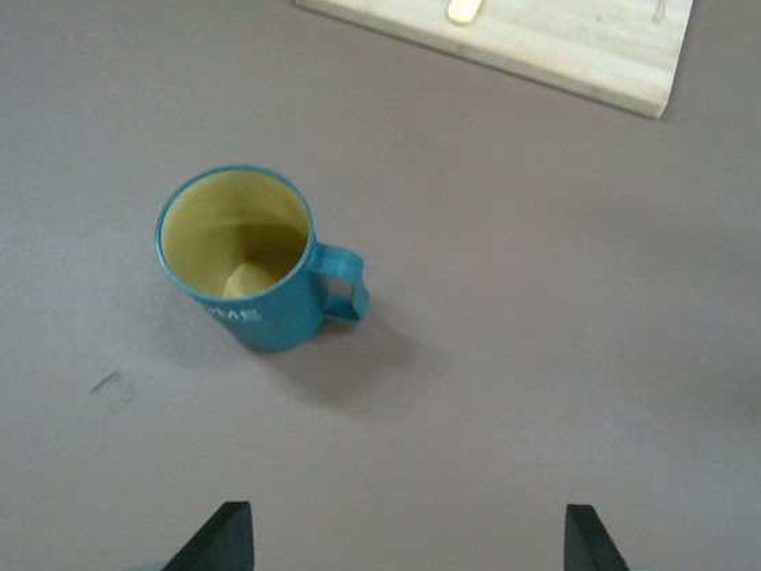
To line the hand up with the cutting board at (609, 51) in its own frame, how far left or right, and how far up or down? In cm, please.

It's 15.1 cm right and 27.6 cm up.

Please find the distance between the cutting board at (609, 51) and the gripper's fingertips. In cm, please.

Approximately 44.0 cm.

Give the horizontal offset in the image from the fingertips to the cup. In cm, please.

12.6 cm left.

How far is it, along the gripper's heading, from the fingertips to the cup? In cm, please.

20.0 cm or so.

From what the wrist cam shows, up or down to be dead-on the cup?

Direction: up.

